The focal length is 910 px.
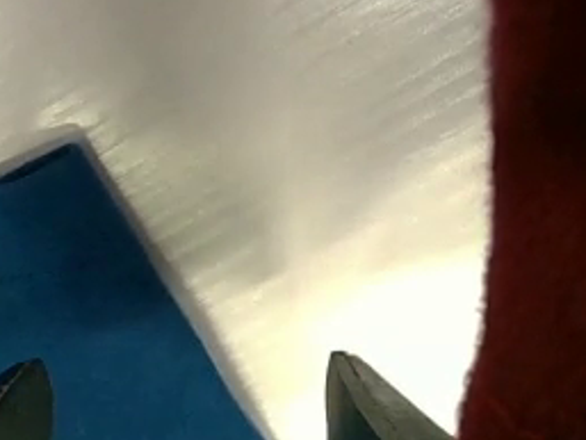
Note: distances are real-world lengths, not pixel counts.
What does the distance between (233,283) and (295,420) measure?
0.139 feet

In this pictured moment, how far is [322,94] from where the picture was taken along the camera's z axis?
14.1 cm

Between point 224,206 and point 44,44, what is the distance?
41 mm

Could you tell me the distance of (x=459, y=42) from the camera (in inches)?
5.49

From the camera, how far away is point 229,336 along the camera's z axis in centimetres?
17.0

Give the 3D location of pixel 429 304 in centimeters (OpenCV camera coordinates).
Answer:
(2.6, 1.6, 17.3)

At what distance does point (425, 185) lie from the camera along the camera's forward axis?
15.6cm

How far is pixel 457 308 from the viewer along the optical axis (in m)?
0.176

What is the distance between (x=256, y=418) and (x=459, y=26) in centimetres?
9.1

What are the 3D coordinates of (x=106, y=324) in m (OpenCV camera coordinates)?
(-0.034, 0.019, 0.159)

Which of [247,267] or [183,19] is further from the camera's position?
[247,267]

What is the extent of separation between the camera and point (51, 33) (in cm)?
12.7

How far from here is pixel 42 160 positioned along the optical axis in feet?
0.454

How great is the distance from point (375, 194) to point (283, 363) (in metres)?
0.042

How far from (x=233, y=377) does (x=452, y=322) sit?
44mm

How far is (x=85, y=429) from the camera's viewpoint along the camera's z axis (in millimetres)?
174

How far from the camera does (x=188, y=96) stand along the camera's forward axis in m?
0.137

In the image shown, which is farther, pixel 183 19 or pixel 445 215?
pixel 445 215

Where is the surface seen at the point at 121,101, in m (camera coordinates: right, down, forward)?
(-0.026, -0.018, 0.135)

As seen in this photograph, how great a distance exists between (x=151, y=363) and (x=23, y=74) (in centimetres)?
6.2
